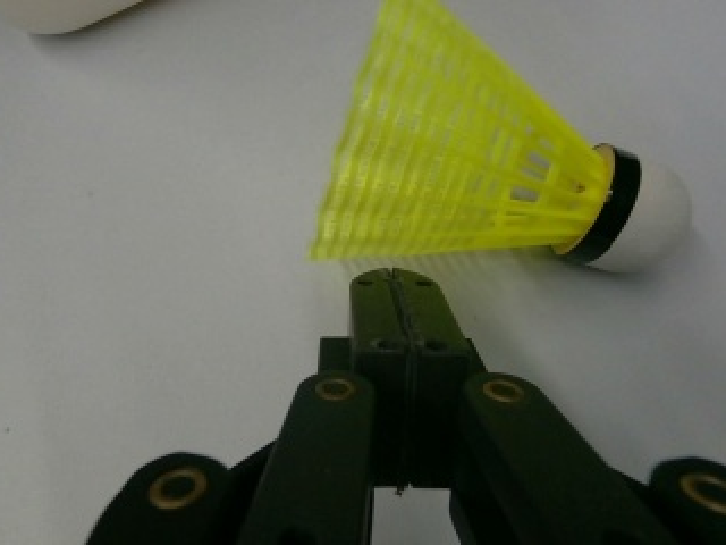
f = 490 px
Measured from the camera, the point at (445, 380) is 7 centimetres away.
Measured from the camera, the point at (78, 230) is 15 centimetres away.
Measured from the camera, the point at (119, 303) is 14 centimetres away.
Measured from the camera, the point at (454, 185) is 9 centimetres away.
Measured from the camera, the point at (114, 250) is 15 centimetres away.
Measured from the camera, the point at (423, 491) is 10 centimetres away.
